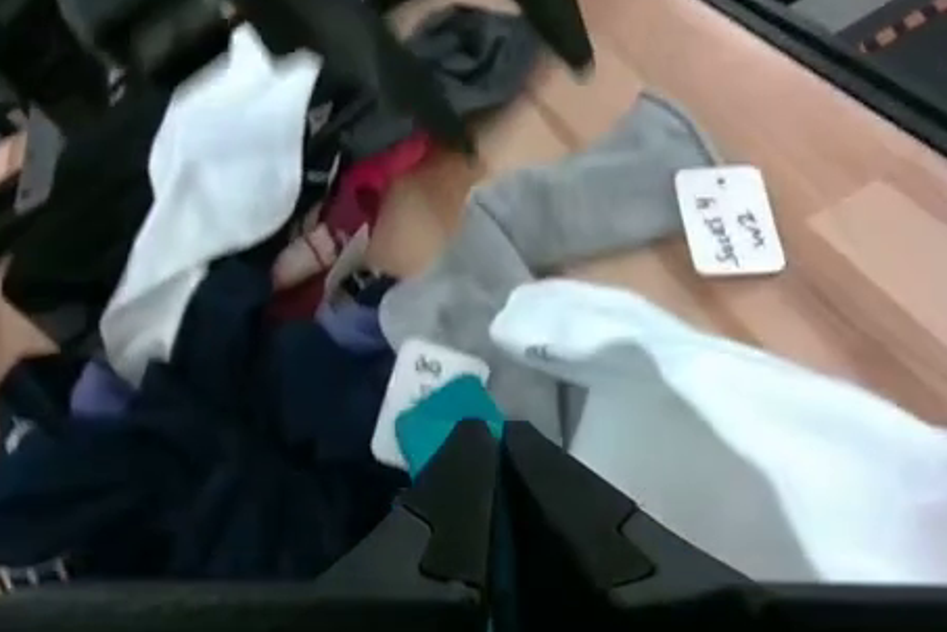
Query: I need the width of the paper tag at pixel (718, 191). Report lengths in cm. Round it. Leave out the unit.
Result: 3
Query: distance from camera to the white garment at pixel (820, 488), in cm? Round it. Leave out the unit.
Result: 17
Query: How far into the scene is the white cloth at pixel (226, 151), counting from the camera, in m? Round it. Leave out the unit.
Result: 0.30
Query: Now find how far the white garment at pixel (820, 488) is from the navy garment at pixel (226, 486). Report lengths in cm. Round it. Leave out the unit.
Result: 18
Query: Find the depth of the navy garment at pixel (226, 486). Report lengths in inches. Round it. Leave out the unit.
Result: 9
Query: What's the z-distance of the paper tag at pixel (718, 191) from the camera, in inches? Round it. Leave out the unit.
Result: 11
